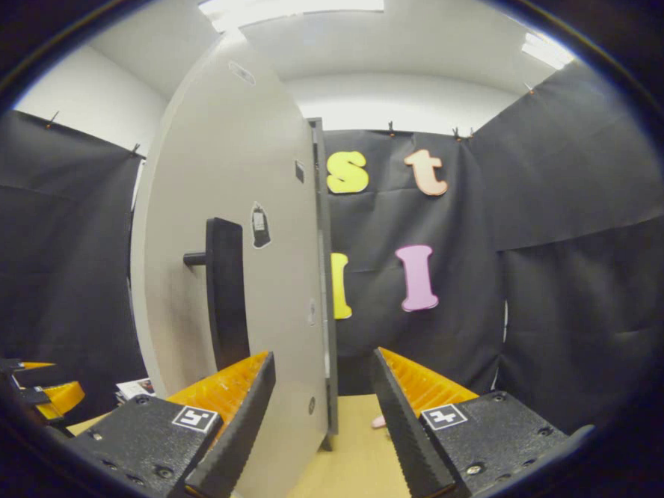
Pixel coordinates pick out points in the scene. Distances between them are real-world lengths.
### Judging from the image, how far is pixel (460,198) from pixel (407,267)?
479 millimeters

### Say how far pixel (309,137) is from pixel (339,112).
945 millimeters

### Compute the norm of the vector from pixel (339,369) to pixel (320,366).
673 millimeters

### Could you estimate how far pixel (367,356) is from the camera?
979 millimeters

### Given 600 millimeters, is pixel (320,366) nearer the camera than that? True or false?
true

